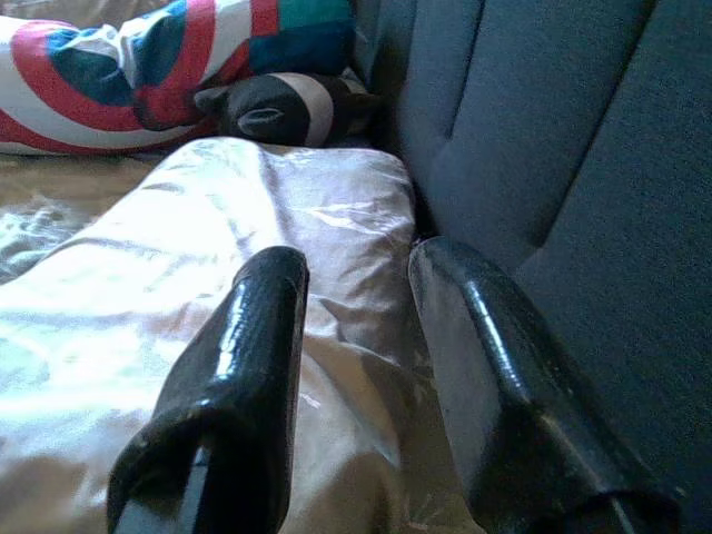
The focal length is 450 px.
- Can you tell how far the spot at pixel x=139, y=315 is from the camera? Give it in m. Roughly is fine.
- The spot at pixel x=139, y=315 appears at a camera distance of 0.36 m.
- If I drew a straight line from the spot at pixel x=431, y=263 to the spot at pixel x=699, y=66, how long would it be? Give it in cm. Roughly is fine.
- The actual distance between the spot at pixel x=431, y=263 and the spot at pixel x=699, y=66 is close to 27 cm.
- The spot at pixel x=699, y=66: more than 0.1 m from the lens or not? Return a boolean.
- True
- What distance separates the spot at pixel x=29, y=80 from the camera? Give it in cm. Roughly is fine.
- In this image, the depth of the spot at pixel x=29, y=80 is roughly 68 cm.
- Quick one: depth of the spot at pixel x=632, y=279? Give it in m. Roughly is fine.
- The range from the camera to the spot at pixel x=632, y=279 is 0.30 m.
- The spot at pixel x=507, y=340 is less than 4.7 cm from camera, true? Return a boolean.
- False
